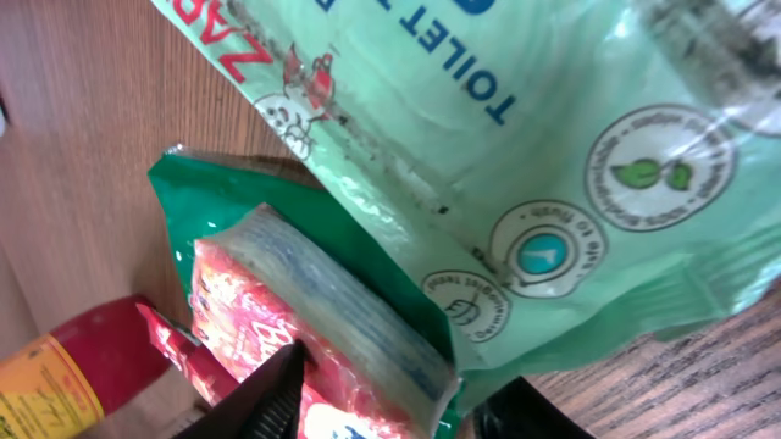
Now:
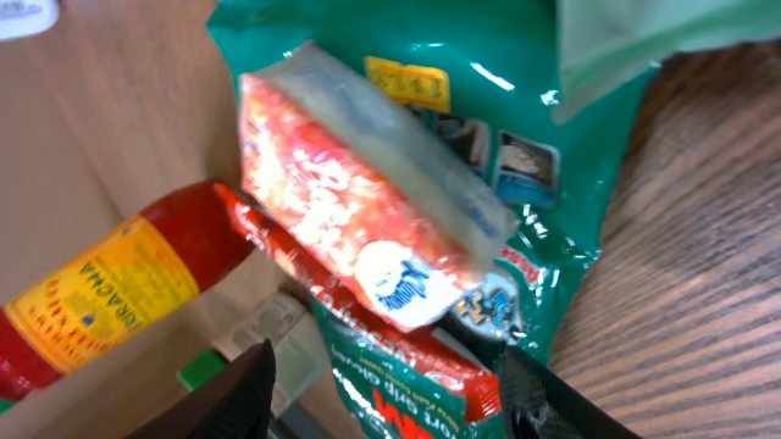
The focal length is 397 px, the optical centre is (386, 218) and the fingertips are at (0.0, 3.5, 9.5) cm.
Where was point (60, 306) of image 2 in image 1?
out of view
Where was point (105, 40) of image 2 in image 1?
[49, 159]
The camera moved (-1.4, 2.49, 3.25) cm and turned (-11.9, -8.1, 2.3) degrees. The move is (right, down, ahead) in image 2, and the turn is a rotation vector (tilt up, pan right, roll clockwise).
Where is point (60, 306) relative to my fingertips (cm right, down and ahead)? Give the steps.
Same point in image 1: out of view, so can't triangulate
Estimated depth ≈ 18.7 cm
Right of the camera ≈ -15.6 cm
Down from the camera ≈ 4.2 cm
Offset = (right, down, depth) − fingertips = (-15.6, 4.2, 18.7) − (0.0, 3.5, 9.5) = (-15.6, 0.7, 9.2) cm
Between the fingers? no
